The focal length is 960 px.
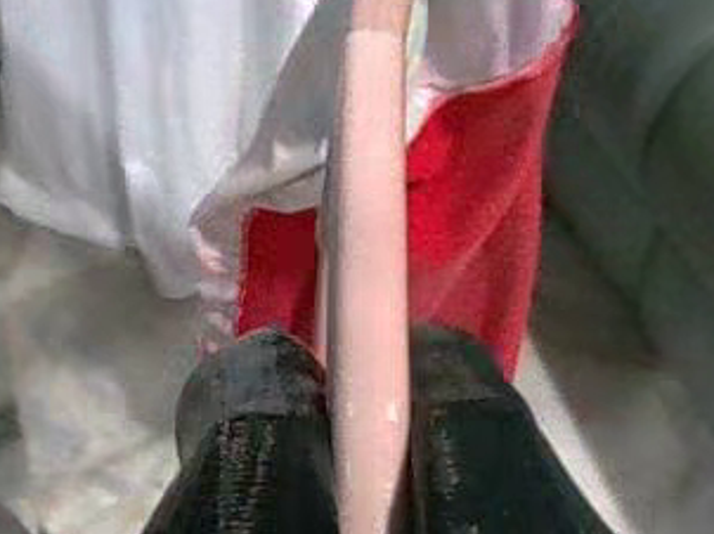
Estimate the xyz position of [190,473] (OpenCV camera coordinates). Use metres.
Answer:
(-0.012, 0.015, 0.068)

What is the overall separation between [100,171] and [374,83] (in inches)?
39.26

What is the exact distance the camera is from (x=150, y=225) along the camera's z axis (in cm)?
101.3

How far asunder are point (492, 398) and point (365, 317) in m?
0.012

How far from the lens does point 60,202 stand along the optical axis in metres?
1.112

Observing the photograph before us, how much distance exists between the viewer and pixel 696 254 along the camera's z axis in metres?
0.779

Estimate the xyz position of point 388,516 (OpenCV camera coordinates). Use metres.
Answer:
(0.002, 0.018, 0.069)

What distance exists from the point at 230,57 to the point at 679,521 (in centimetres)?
60.7

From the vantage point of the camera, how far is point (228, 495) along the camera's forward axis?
0.064 m

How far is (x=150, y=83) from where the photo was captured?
918 millimetres

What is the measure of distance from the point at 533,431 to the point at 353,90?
3.5 centimetres

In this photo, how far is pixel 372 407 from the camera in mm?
72

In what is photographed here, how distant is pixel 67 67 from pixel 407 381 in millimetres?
962

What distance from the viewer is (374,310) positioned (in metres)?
0.076

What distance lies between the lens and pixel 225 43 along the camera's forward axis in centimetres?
88.0

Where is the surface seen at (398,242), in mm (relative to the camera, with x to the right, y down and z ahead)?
(3, -2, 81)

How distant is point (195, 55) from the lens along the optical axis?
2.897 feet

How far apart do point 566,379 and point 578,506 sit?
97.0 centimetres
